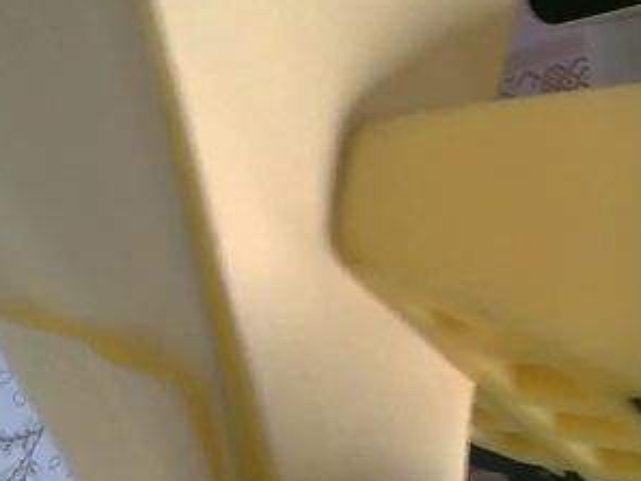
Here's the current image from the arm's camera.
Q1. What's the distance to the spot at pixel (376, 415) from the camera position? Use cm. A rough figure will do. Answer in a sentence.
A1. In this image, the depth of the spot at pixel (376, 415) is roughly 8 cm.

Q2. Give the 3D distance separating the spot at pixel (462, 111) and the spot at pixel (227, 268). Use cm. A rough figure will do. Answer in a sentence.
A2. The distance separating the spot at pixel (462, 111) and the spot at pixel (227, 268) is roughly 3 cm.

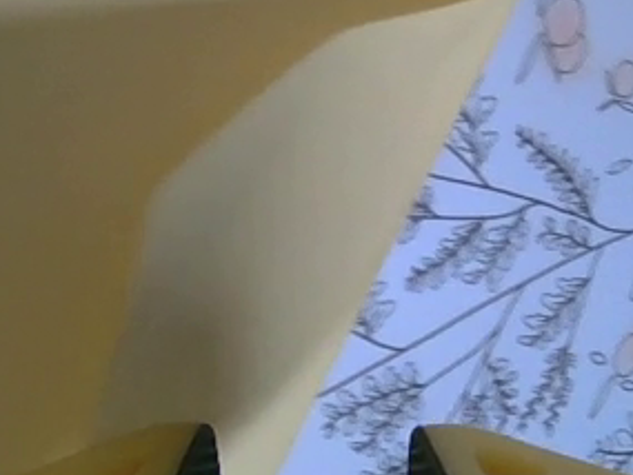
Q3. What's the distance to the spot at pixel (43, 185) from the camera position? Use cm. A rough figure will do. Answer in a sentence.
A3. In this image, the depth of the spot at pixel (43, 185) is roughly 10 cm.

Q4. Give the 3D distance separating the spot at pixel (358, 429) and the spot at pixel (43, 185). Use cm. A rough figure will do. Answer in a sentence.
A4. The distance separating the spot at pixel (358, 429) and the spot at pixel (43, 185) is roughly 7 cm.

